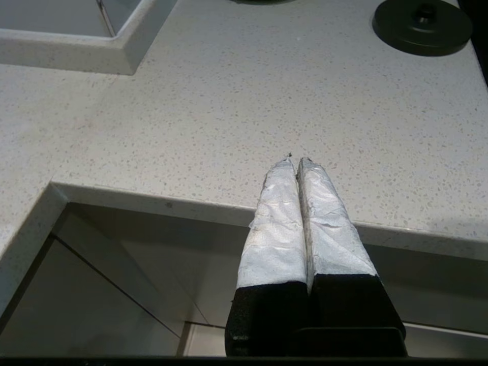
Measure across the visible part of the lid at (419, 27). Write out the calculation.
Actual size ≈ 14.2 cm
Opposite edges: (373, 27), (472, 27)
Apparent size = 472 - 373 = 99 px
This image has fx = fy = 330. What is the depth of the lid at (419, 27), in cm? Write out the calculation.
Depth = focal length * actual size / apparent size = 330 * 14.2 / 99 = 47.3 cm
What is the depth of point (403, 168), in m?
0.352
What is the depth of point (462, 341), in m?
0.673
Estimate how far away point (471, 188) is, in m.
0.339
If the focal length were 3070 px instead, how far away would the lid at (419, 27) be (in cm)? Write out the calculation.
Depth = focal length * actual size / apparent size = 3070 * 14.2 / 99 = 440.3 cm
